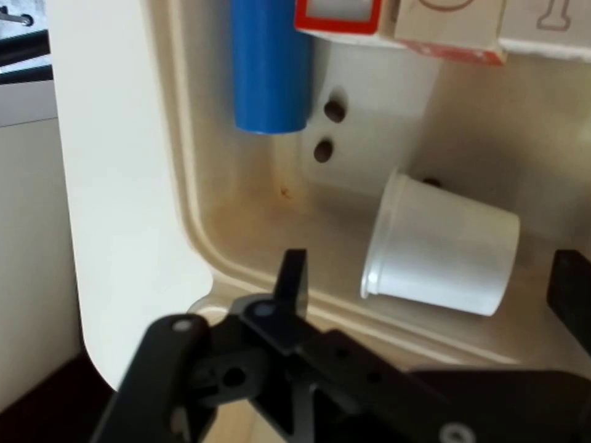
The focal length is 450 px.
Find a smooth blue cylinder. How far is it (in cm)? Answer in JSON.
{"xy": [271, 48], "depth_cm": 16.6}
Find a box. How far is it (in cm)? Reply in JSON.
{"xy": [446, 28], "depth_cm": 12.8}
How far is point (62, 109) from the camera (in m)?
0.28
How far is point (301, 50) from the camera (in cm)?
17.1
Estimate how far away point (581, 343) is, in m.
0.14
